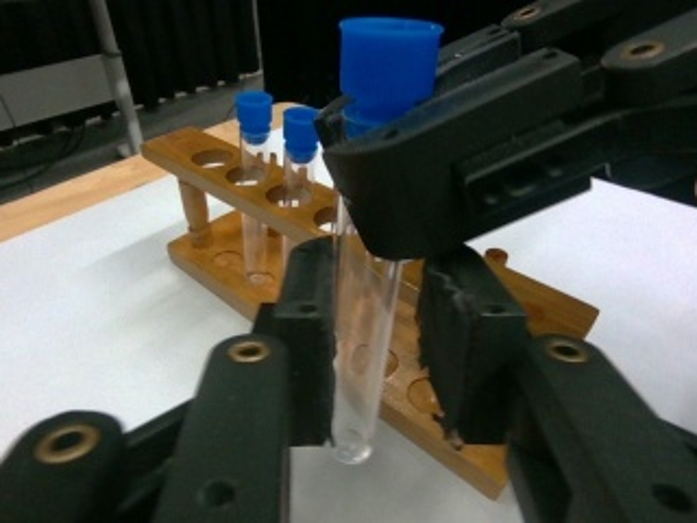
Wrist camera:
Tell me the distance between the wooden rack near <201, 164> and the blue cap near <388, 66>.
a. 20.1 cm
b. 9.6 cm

a

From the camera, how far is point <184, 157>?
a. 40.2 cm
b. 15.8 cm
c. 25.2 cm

c

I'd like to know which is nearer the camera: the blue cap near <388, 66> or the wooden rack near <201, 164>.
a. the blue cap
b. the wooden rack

a

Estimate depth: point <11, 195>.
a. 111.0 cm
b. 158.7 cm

b

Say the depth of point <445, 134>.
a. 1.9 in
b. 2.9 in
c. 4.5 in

b

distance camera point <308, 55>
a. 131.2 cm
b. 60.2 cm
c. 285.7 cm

a

